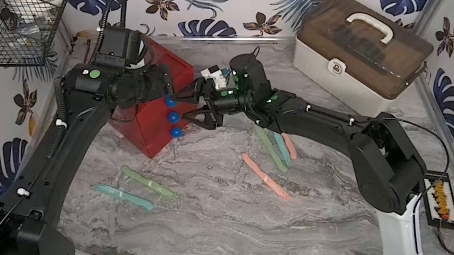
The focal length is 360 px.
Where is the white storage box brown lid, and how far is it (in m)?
(343, 39), 0.946 m
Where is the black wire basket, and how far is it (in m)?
(11, 14), 0.838 m
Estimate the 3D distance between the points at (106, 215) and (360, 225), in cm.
61.0
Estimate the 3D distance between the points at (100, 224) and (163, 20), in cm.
66.3
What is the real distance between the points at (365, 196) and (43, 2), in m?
0.764
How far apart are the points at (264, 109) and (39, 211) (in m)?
0.426
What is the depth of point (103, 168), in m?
0.953
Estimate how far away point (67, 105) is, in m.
0.508
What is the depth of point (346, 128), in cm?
57.7
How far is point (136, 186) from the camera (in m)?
0.918
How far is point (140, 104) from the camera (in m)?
0.714
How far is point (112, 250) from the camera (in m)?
0.825
